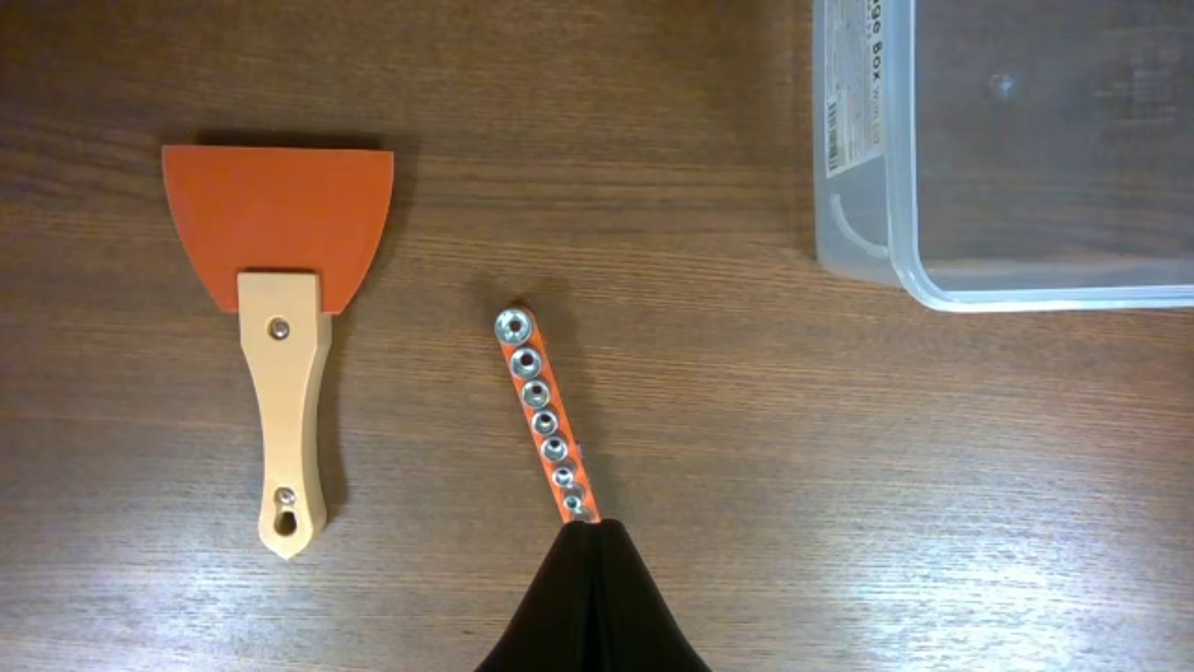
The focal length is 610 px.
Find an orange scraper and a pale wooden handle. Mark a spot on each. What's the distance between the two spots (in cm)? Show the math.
Orange scraper: pixel (280, 211), depth ~ 25.9 cm
Pale wooden handle: pixel (284, 320), depth ~ 26.1 cm
Difference across the image ~ 4.6 cm
Depth difference = 26.1 - 25.9 = 0.2 cm
Straight-line distance = sqrt(difference across the image**2 + depth difference**2) = sqrt(4.6**2 + 0.2**2) = 4.6 cm
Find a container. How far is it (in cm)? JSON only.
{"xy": [1004, 105], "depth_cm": 27.2}
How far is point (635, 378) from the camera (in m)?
0.283
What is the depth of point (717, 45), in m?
0.268
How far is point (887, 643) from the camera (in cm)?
29.9
